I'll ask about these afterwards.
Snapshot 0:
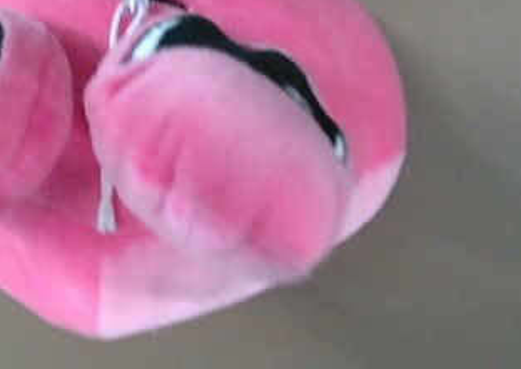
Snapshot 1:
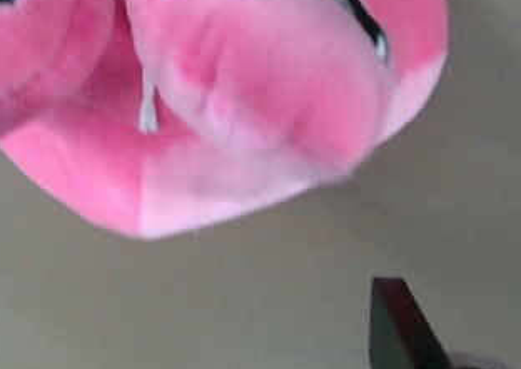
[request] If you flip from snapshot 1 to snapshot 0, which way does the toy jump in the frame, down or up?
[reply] down
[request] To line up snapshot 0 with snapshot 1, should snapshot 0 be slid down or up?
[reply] up
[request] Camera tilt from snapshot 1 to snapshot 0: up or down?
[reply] up
